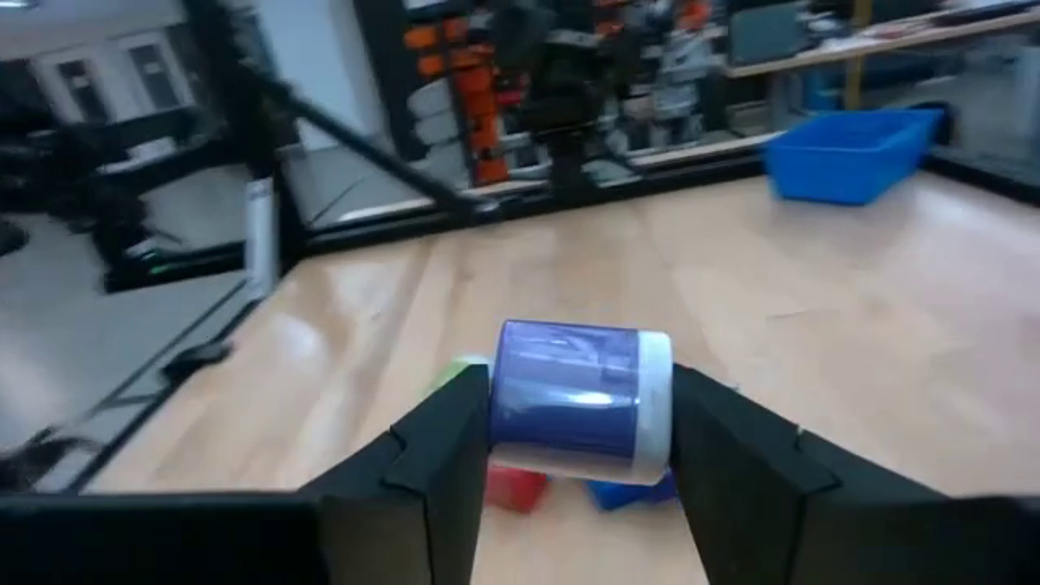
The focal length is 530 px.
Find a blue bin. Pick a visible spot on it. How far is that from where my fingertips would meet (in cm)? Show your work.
Where the fingertips would meet: at (573, 385), depth ≈ 10.9 cm
Blue bin: at (850, 153), depth ≈ 47.4 cm
Forward = object depth − fingertip depth = 47.4 − 10.9 = 36.5 cm
Right of the fingertips ≈ 28.8 cm
Down from the fingertips ≈ -14.8 cm
Distance = √(forward² + right² + down²) = √(36.5² + 28.8² + (-14.8)²) = 48.8 cm
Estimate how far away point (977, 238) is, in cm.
40.5
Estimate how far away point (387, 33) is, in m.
3.438
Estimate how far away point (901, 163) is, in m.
0.509
